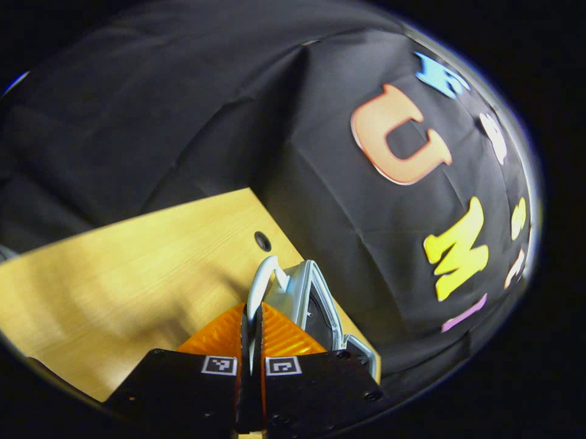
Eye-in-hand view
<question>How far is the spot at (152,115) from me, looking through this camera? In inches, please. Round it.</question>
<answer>13 in</answer>
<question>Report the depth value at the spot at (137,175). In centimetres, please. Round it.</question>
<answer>43 cm</answer>
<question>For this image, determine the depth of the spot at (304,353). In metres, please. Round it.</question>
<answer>0.08 m</answer>
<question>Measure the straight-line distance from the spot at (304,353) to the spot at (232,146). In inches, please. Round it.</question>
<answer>22 in</answer>
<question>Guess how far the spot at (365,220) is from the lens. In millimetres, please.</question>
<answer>512 mm</answer>
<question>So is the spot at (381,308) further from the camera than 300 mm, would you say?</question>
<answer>Yes</answer>
